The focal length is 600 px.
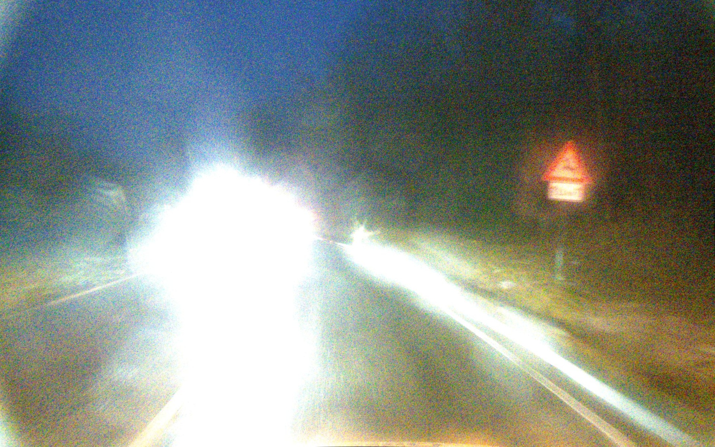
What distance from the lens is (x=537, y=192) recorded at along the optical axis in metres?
11.3

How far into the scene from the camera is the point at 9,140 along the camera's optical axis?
48988mm

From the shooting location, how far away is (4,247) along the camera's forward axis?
30.8m

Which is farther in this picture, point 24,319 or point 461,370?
point 24,319

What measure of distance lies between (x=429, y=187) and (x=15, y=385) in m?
27.6

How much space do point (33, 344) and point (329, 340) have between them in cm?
376

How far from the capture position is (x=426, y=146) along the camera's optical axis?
31.7m

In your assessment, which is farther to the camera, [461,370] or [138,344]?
[138,344]

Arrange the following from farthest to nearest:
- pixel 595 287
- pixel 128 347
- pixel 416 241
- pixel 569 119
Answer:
pixel 416 241 → pixel 569 119 → pixel 595 287 → pixel 128 347

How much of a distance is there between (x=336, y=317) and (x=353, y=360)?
9.45 feet

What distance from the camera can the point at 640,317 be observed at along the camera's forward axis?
10.3m

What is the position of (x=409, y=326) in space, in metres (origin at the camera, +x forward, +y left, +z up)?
(9.12, -0.70, -1.55)

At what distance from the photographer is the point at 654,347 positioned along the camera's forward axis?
7729 mm

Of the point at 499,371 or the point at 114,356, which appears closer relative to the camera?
the point at 499,371

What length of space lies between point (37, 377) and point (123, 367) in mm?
817

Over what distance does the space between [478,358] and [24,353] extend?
213 inches

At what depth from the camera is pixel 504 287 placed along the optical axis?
1369 centimetres

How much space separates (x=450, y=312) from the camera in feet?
34.9

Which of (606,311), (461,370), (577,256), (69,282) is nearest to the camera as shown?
(461,370)

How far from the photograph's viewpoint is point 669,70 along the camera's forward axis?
14036 mm

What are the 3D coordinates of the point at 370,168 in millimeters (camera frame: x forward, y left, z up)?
(49527, -575, 3985)

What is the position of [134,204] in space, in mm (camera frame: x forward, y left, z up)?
(79279, 30165, 1950)

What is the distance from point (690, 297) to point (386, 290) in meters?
6.22
